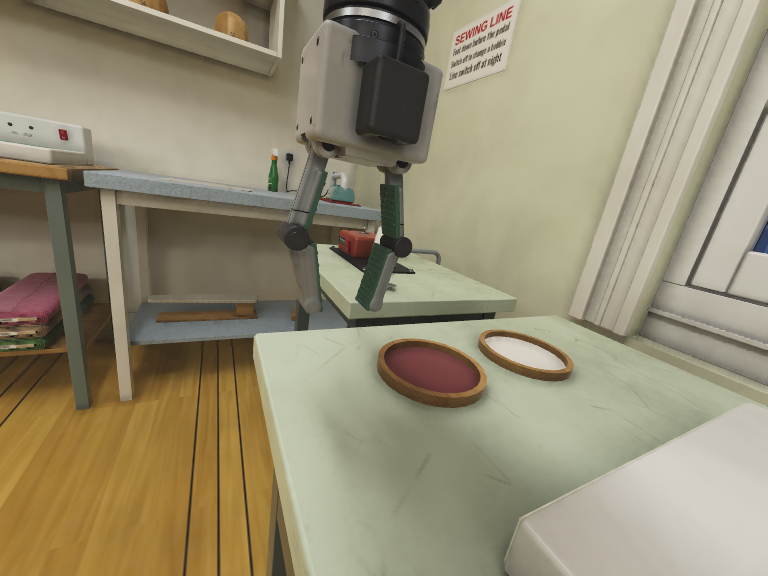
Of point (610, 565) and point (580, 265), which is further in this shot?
point (580, 265)

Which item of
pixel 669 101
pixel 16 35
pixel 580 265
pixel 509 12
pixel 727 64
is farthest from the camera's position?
pixel 16 35

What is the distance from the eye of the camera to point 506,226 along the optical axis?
96.7 cm

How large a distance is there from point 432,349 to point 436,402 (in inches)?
4.70

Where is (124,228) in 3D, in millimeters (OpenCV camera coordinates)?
(-1325, -304, 1591)

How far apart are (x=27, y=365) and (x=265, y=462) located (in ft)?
4.09

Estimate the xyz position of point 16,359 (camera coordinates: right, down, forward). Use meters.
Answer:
(-1.687, 0.328, 1.431)

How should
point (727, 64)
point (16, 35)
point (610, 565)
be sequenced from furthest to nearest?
point (16, 35)
point (727, 64)
point (610, 565)

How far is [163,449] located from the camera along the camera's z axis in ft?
3.62

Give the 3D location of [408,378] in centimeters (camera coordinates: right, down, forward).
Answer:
(2.7, 10.0, 34.5)

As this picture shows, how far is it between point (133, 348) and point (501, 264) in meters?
1.87

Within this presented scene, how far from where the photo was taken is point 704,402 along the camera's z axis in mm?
406

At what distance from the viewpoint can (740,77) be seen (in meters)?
0.55

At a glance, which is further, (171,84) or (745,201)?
(171,84)

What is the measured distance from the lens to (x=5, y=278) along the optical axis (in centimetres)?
145.4

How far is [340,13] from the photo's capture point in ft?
0.55

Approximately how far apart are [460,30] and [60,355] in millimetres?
2271

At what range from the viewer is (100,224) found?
154.4 centimetres

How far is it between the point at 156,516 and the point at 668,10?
1.74 meters

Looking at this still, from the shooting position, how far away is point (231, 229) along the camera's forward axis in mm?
1812

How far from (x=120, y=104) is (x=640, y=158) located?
2.01 m

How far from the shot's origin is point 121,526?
856 millimetres

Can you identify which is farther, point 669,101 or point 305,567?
point 669,101
